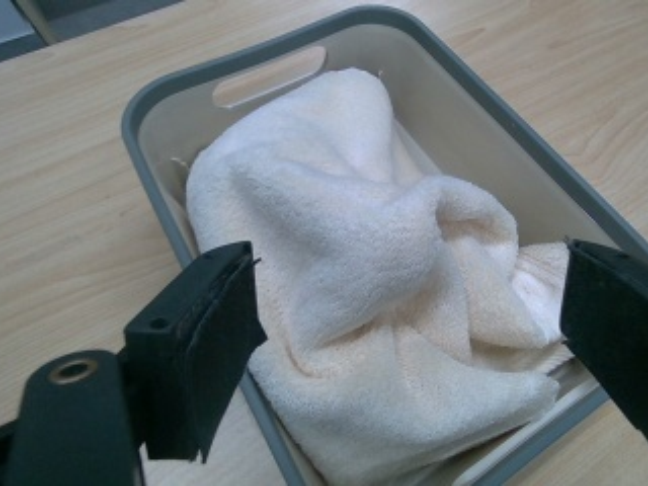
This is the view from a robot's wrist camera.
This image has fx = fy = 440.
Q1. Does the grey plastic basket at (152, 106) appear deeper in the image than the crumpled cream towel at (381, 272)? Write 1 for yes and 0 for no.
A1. 1

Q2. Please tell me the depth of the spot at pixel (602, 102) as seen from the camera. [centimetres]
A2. 36.0 centimetres.

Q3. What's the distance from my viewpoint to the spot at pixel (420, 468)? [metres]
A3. 0.197 metres.

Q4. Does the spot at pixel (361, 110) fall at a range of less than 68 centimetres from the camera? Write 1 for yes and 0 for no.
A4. 1

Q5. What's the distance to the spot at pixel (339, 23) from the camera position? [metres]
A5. 0.292 metres.

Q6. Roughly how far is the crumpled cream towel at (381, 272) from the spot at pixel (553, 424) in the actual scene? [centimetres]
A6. 9.1 centimetres.

